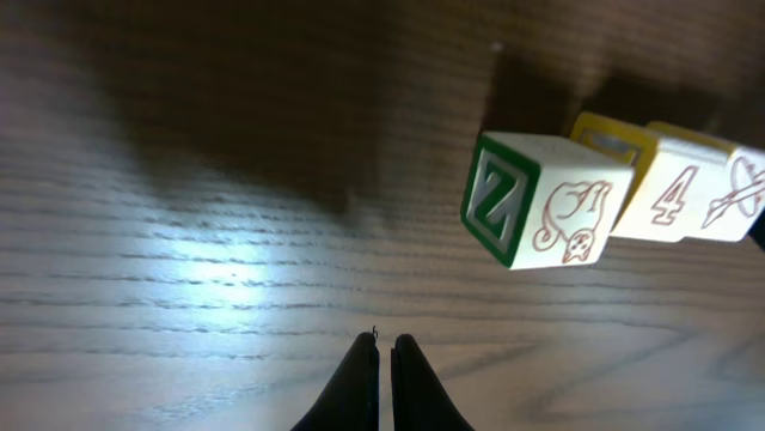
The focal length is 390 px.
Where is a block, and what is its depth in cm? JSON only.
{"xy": [545, 190], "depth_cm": 9.3}
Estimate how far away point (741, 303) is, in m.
0.21
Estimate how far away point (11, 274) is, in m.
0.09
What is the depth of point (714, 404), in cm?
26.4
